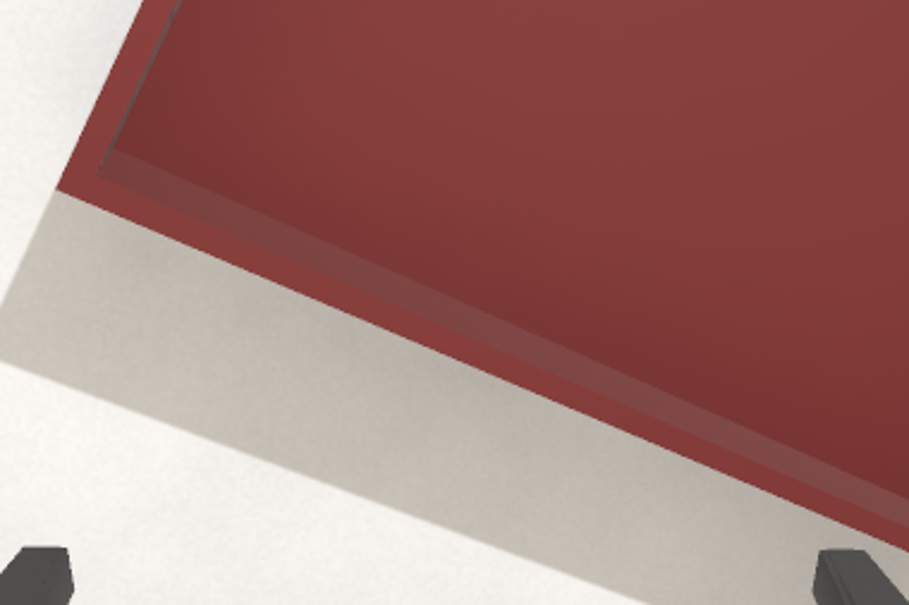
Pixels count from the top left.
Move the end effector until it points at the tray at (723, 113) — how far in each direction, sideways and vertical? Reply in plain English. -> That's 0.033 metres right and 0.028 metres up.
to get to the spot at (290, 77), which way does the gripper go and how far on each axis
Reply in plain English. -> 0.016 metres left, 0.035 metres up and 0.035 metres forward in the gripper frame.
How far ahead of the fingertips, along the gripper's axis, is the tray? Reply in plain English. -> 0.043 metres more.
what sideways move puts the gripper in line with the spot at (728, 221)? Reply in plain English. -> 0.034 metres right, roughly.
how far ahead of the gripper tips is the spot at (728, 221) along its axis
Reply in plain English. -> 0.041 metres ahead.
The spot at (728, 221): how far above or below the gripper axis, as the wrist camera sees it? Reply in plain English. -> You need 0.015 metres up.
